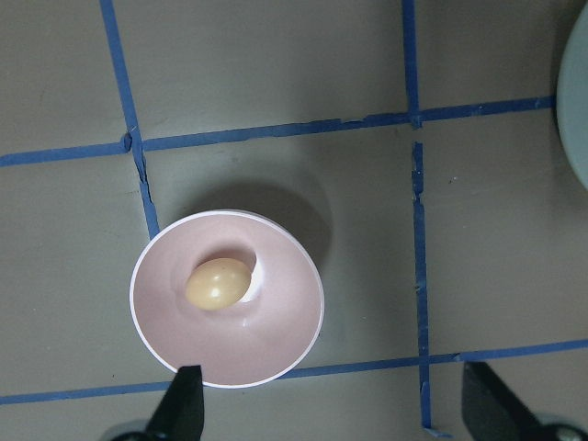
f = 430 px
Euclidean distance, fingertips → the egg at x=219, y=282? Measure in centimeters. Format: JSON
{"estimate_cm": 21.1}
